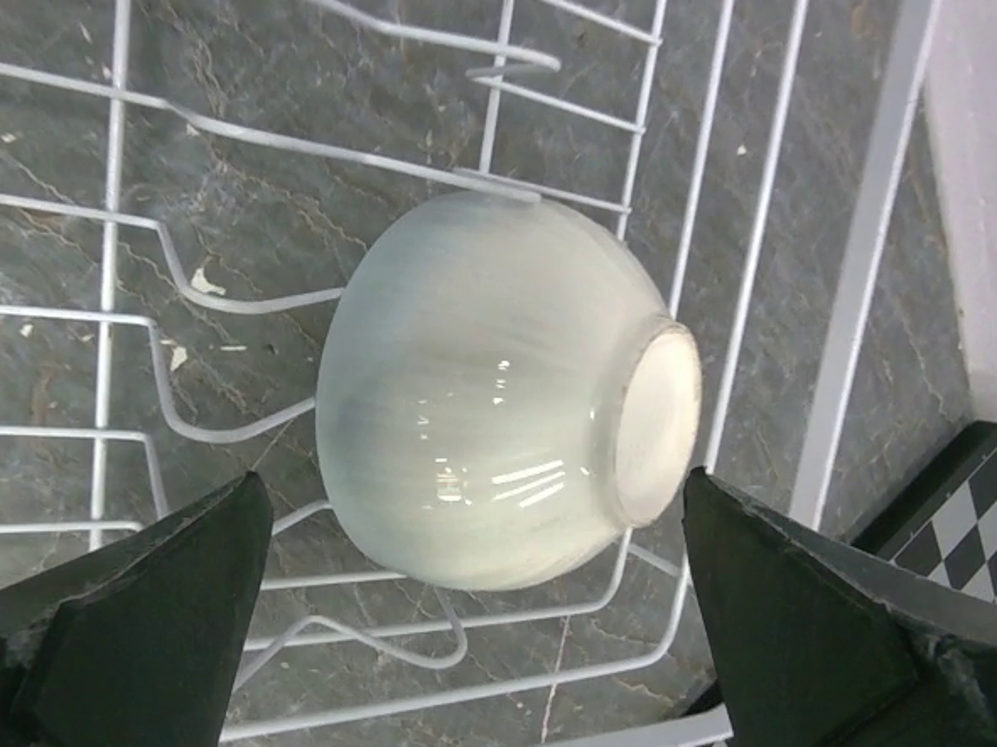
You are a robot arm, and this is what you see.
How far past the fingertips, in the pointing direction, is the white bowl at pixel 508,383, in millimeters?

32 mm

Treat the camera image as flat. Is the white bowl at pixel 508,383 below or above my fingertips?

Above

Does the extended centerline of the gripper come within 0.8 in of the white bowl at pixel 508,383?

Yes

